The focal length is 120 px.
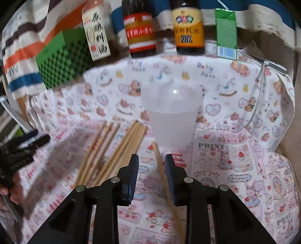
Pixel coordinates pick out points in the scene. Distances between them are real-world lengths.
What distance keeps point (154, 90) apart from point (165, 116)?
8.4 cm

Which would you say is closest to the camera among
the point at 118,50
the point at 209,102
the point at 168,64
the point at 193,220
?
the point at 193,220

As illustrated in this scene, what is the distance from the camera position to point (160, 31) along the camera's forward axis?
9.72 inches

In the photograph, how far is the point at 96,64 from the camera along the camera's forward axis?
0.850 feet

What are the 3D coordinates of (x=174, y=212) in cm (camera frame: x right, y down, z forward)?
(3.1, 11.9, 12.1)

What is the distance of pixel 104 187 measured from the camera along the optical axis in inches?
2.60

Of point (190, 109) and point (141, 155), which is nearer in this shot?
point (190, 109)

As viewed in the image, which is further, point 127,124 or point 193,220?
point 127,124

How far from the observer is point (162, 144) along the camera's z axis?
8.12 inches

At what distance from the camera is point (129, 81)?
0.238 metres

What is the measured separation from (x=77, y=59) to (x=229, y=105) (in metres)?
0.365

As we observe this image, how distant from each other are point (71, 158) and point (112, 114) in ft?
0.515

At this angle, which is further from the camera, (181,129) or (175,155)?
(175,155)

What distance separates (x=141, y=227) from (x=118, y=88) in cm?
26.5

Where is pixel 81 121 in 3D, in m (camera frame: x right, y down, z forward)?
(-0.226, -0.003, 0.345)

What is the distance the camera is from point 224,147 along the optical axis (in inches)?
7.46

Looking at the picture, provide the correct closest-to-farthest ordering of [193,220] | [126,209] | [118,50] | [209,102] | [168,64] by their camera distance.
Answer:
[193,220], [126,209], [168,64], [209,102], [118,50]

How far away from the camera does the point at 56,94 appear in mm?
303

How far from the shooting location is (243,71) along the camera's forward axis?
6.24 inches

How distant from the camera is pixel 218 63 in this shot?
0.556 feet

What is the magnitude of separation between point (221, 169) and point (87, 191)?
18.6 cm

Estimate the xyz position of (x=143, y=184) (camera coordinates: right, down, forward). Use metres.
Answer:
(-0.011, 0.096, 0.162)

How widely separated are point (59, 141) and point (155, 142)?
0.288 meters
